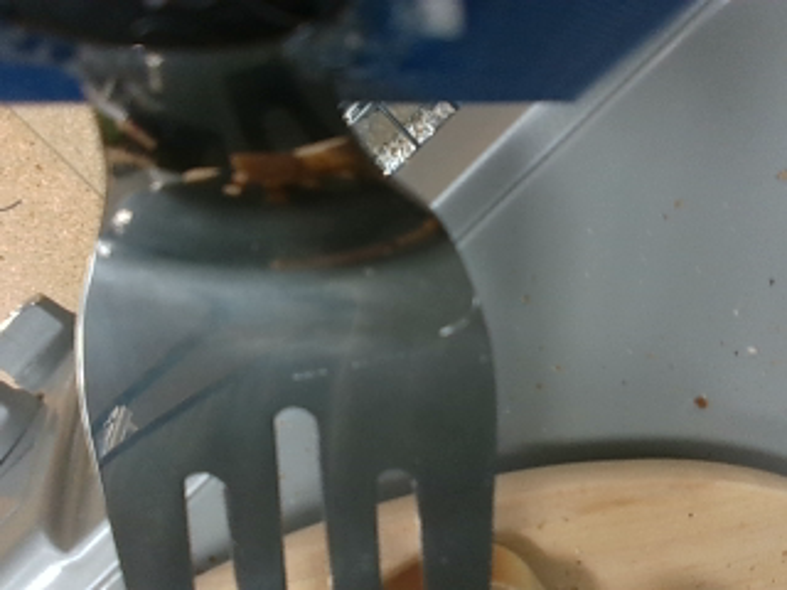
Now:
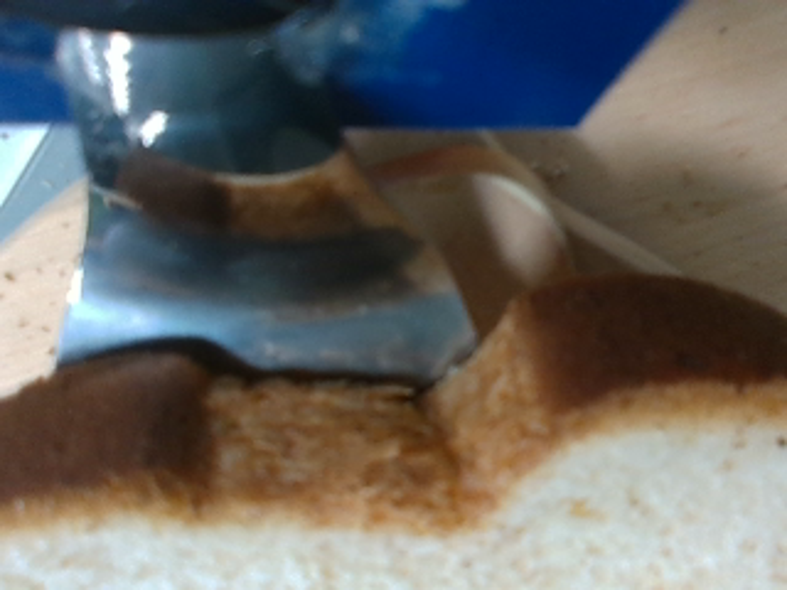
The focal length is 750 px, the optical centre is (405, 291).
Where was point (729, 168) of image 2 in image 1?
out of view
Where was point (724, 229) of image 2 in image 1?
out of view
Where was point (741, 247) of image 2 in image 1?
out of view
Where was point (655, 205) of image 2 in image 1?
out of view
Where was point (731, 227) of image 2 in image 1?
out of view
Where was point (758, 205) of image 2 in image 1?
out of view
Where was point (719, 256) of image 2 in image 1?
out of view
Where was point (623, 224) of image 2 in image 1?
out of view
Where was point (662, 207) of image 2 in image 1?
out of view
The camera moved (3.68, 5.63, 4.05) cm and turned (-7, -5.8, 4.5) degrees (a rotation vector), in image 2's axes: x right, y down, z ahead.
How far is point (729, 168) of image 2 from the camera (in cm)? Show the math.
In image 1: out of view, so can't triangulate
Depth ~ 11.6 cm
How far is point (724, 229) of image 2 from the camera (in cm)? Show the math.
In image 1: out of view, so can't triangulate
Depth ~ 12.0 cm
